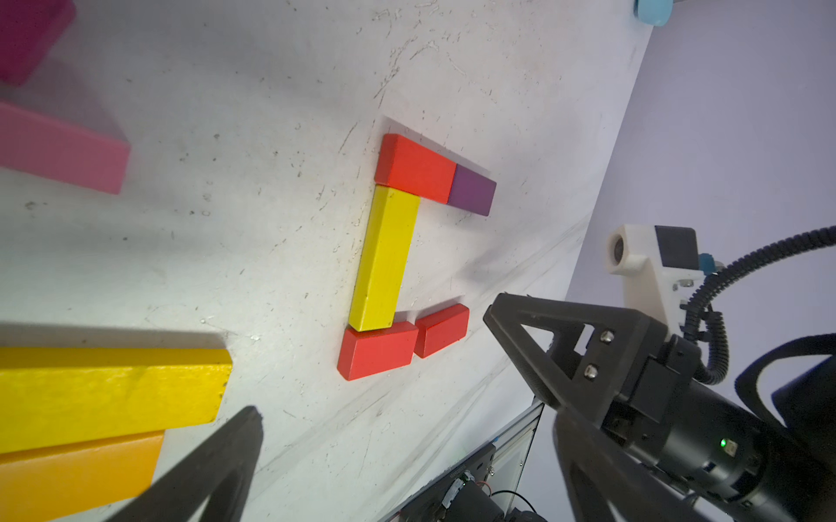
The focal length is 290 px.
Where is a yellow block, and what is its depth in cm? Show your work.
Position in the image: (393, 216)
Opposite edges: (369, 329), (398, 190)
Span in the image = sqrt((398 - 369)^2 + (329 - 190)^2) = 142 px
True span ≈ 8.9 cm
Depth = focal length * true span / span in the image = 290 * 8.9 / 142 = 18.2 cm
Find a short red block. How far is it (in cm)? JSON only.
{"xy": [375, 350], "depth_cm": 20.6}
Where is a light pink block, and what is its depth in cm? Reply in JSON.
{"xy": [71, 162], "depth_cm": 8.1}
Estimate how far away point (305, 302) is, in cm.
17.6
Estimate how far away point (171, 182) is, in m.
0.120
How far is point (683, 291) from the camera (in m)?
0.198
